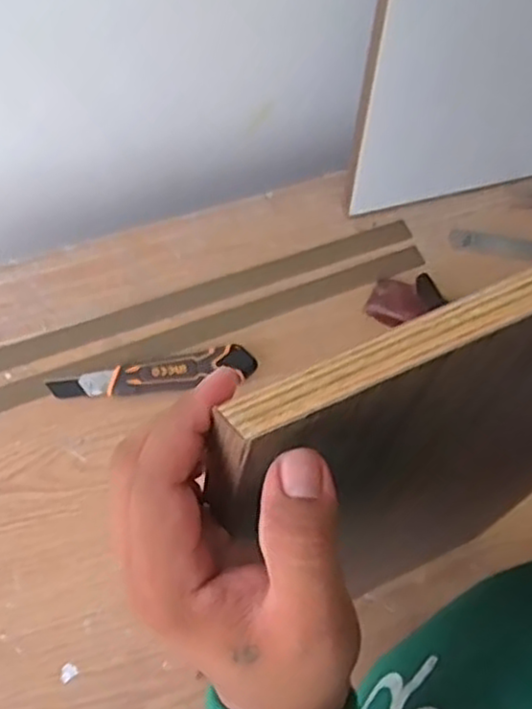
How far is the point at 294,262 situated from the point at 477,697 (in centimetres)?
70.4

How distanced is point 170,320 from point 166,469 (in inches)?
25.57

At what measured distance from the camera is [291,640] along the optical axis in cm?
22.3

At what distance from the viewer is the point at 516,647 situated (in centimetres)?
31.3

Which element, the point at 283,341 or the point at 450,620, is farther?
the point at 283,341

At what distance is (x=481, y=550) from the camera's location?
80.4cm

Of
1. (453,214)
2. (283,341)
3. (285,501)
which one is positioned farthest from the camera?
(453,214)

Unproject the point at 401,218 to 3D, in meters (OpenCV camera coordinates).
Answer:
(0.163, -0.162, 0.986)

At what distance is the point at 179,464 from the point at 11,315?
2.181 ft

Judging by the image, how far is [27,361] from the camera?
0.817 metres

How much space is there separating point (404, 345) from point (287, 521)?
76mm

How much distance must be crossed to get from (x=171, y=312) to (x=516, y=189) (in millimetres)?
468

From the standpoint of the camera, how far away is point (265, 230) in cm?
97.0

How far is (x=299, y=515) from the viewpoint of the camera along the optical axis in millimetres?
220

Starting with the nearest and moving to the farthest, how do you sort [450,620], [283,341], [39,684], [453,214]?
[450,620]
[39,684]
[283,341]
[453,214]

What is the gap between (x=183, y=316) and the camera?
2.888 feet

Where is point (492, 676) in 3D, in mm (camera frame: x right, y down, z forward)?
(95, 136, 306)

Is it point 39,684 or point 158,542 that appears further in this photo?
point 39,684

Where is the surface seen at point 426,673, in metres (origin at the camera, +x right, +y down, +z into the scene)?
(0.078, 0.154, 0.347)

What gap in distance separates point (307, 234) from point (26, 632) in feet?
1.938

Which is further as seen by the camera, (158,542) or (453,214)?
(453,214)

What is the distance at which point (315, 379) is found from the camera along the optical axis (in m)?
0.250

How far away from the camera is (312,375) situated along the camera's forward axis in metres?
0.252
